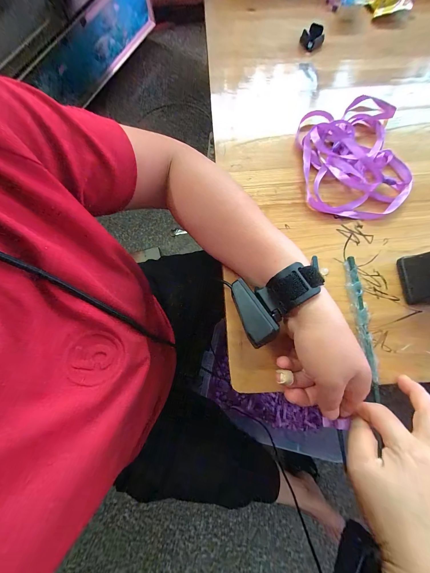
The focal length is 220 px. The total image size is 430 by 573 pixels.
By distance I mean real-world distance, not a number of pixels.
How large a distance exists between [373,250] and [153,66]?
2240 mm

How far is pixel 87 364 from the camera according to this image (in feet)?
0.678

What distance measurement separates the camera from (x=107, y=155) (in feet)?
0.701

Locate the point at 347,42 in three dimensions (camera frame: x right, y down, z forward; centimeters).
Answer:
(23.2, -43.0, 39.1)

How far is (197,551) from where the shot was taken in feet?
2.582

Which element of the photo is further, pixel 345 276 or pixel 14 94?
pixel 345 276

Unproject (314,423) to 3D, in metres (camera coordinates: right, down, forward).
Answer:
(0.332, 0.457, 0.742)

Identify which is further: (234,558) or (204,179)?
(234,558)

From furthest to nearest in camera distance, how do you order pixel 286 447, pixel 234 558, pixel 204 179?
pixel 234 558
pixel 286 447
pixel 204 179

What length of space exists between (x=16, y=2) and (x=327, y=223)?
1.863 m

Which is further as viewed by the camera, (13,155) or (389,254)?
(389,254)

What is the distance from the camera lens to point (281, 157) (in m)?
0.331

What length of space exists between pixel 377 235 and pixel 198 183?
0.808 ft

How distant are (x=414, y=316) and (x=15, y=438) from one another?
15.88 inches

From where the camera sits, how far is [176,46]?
1.553 metres

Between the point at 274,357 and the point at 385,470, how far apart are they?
12.5cm

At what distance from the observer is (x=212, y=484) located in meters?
0.550

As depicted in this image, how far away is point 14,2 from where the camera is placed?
1.070 m

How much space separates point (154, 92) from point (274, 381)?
7.640 ft

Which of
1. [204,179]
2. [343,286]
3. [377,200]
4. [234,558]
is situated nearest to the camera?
[204,179]

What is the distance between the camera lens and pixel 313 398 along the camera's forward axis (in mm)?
233

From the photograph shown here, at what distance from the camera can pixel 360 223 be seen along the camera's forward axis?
0.302m

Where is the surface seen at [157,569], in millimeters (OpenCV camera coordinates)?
(-199, 983, 772)
